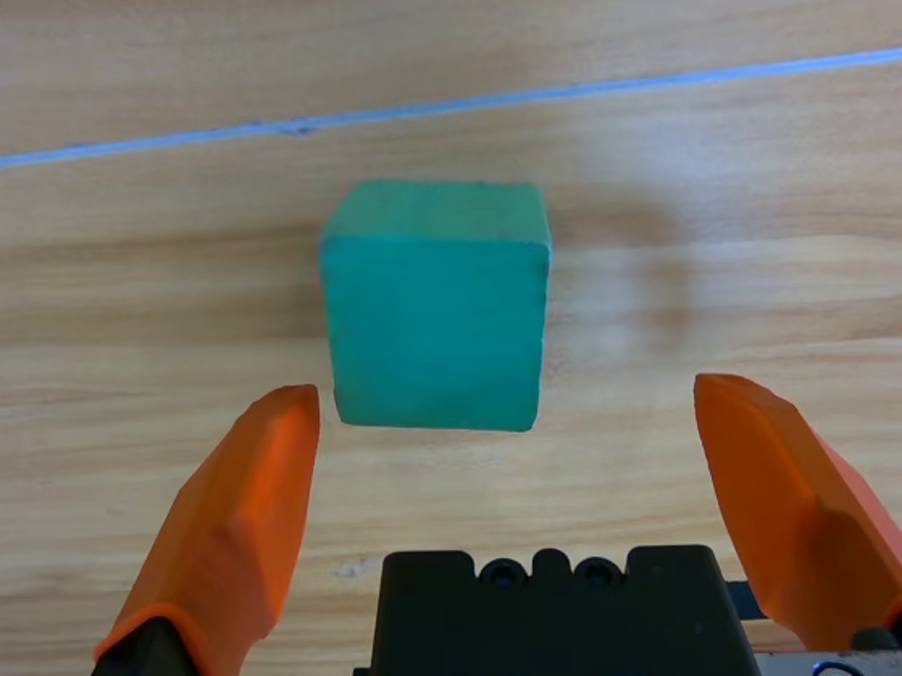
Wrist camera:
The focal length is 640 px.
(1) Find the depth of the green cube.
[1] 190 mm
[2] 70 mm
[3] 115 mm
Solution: [3] 115 mm
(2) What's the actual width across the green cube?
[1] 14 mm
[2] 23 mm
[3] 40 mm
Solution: [3] 40 mm
